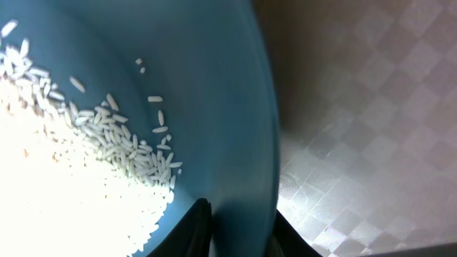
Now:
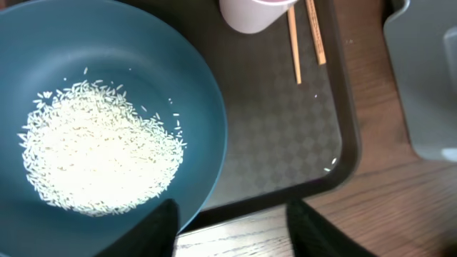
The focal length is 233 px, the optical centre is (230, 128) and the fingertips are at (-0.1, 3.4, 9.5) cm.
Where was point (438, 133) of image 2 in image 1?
out of view
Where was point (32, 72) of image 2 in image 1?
out of view
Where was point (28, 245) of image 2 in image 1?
out of view
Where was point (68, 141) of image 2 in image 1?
out of view
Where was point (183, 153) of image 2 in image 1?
[173, 182]
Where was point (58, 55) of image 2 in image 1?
out of view
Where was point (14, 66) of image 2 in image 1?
out of view
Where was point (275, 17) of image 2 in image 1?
out of view
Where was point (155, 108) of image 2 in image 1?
[106, 84]
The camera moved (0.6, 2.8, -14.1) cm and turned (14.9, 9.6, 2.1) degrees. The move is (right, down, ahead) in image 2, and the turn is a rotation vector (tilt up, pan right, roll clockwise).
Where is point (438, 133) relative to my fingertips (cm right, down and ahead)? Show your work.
In image 1: out of view, so can't triangulate
Depth by eye ≈ 24.0 cm
Right of the camera ≈ 21.8 cm
Down from the camera ≈ 0.5 cm
From the fingertips = (right, down, depth) − fingertips = (21.8, 0.5, 24.0) − (-0.1, 3.4, 9.5) = (21.9, -2.9, 14.5) cm
Would the fingertips close on that exact spot? no
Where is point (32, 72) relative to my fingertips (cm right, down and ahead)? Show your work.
In image 1: out of view, so can't triangulate
Depth by eye ≈ 19.5 cm
Right of the camera ≈ -16.8 cm
Down from the camera ≈ -4.8 cm
From the fingertips = (right, down, depth) − fingertips = (-16.8, -4.8, 19.5) − (-0.1, 3.4, 9.5) = (-16.7, -8.2, 10.0) cm
Would the fingertips close on that exact spot? no
